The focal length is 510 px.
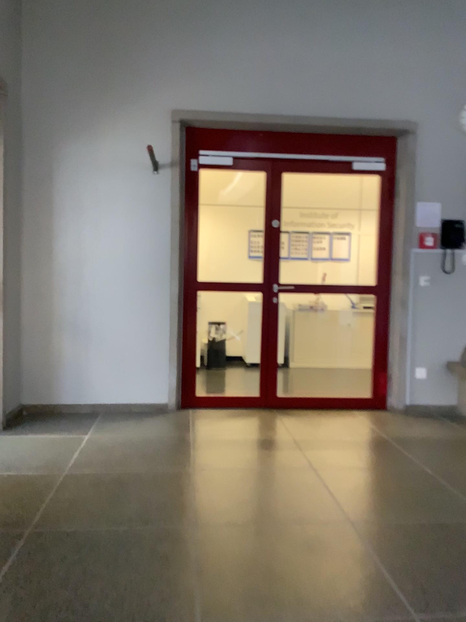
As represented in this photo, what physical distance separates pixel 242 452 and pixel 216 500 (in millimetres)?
749

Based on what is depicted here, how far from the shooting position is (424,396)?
451 cm

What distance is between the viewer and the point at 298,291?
14.5ft

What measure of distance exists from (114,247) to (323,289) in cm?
183

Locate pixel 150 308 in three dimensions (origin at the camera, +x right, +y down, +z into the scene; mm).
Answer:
(-679, 36, 4258)

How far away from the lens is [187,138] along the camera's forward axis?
423cm

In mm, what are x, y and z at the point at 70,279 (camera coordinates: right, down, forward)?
(-1323, -203, 4188)

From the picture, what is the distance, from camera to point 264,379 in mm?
4484

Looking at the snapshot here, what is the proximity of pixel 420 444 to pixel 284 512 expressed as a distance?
4.85 feet

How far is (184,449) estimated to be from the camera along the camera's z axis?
331 centimetres

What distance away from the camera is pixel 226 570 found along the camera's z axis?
1.93 m

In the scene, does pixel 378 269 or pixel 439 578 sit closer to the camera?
pixel 439 578

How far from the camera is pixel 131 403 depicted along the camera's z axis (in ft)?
14.0

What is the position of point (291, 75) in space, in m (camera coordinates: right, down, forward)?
(0.49, -1.91, 4.27)

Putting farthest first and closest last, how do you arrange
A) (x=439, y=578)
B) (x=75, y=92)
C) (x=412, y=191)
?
(x=412, y=191)
(x=75, y=92)
(x=439, y=578)

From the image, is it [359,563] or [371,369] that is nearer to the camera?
[359,563]

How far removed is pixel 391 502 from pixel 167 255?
2561 mm

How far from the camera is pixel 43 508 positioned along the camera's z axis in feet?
7.93

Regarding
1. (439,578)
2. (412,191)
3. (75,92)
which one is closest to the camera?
(439,578)

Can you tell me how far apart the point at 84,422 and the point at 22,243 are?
5.00 ft

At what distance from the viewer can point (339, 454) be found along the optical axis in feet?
10.7

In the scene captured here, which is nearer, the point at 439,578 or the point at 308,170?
the point at 439,578

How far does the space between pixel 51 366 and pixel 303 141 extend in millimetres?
2833
